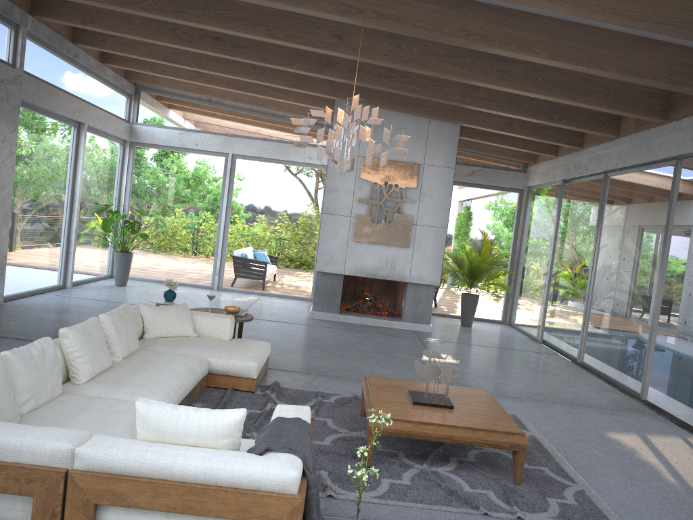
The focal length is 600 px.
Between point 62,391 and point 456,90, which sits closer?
point 62,391

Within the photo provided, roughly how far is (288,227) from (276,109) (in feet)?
7.45

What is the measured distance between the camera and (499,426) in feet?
13.1

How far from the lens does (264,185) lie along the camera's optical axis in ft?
38.6

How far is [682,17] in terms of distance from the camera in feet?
14.1

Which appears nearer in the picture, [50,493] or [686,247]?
[50,493]

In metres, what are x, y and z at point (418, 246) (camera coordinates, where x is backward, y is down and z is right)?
(-9.70, -0.21, 1.17)

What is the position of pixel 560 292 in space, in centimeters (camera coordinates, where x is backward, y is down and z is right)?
(-966, 52, 345)

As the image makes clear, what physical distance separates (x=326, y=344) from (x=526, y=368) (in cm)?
261

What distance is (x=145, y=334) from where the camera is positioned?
5513 mm

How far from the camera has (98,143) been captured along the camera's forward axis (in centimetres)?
1051

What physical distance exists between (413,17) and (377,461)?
3.83 meters

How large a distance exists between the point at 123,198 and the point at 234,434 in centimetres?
1000

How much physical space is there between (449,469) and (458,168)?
8434 mm

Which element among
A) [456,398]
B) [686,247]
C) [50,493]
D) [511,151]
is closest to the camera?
[50,493]

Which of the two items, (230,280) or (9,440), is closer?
(9,440)

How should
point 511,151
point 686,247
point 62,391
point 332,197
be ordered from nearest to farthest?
point 62,391 → point 332,197 → point 511,151 → point 686,247

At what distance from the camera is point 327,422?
472 cm

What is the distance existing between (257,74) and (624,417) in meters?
6.64

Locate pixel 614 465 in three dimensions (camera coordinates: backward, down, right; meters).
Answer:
(-4.55, 1.56, 2.03)

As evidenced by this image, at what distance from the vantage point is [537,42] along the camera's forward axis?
5.46m

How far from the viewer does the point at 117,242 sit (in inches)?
420

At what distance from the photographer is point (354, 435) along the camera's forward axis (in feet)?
14.7
